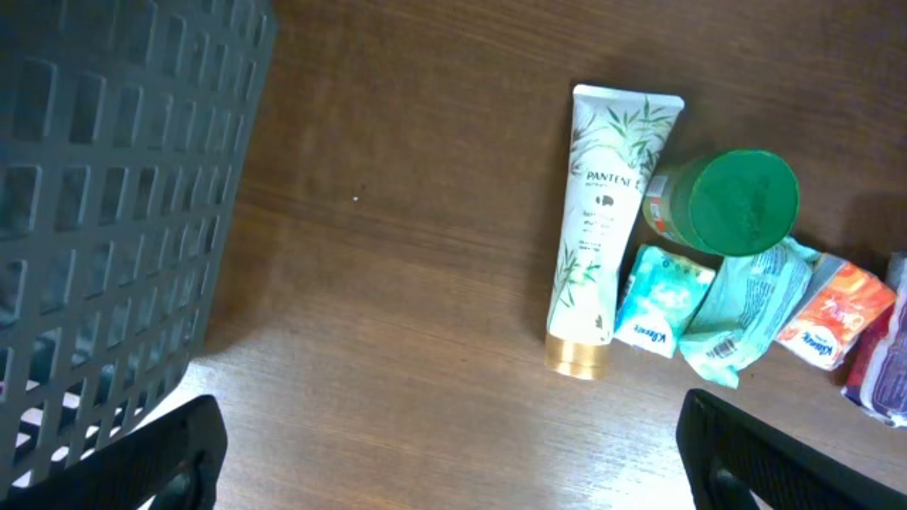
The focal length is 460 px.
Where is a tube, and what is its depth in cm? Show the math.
Location: (625, 119)
Endpoints: (594, 378), (629, 93)
Size in pixels = √((629 - 594)² + (378 - 93)²) = 287 px
Physical size ≈ 21.0 cm
Distance from the camera = focal length · physical size / size in pixels = 460 · 21.0 / 287 = 33.7 cm
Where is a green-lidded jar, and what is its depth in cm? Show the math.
Location: (723, 200)
Endpoints: (720, 155), (720, 254)
Size in pixels = 254 - 155 = 99 px
Physical size ≈ 6.0 cm
Distance from the camera = focal length · physical size / size in pixels = 460 · 6.0 / 99 = 27.9 cm
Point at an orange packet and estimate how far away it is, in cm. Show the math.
Location: (848, 298)
Endpoints: (812, 364), (860, 269)
Size in pixels = √((860 - 812)² + (364 - 269)²) = 106 px
Physical size ≈ 7.3 cm
Distance from the camera = focal length · physical size / size in pixels = 460 · 7.3 / 106 = 31.7 cm
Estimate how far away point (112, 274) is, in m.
0.230
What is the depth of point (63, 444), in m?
0.229
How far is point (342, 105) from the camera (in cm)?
35.9
